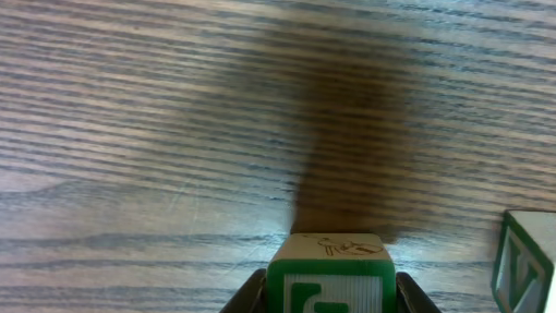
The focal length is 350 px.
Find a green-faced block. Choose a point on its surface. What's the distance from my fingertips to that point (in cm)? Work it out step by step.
Where the fingertips would meet: at (330, 292), depth ≈ 9.5 cm
Green-faced block: at (330, 272), depth ≈ 7.8 cm
Ahead = object depth - fingertip depth = 7.8 - 9.5 = -1.7 cm
Right of the fingertips ≈ 0.0 cm
Down from the fingertips ≈ -1.1 cm
Distance = √(ahead² + right² + down²) = √((-1.7)² + 0.0² + (-1.1)²) = 2.0 cm
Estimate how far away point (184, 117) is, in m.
0.11
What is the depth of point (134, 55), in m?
0.10
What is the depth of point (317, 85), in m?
0.10
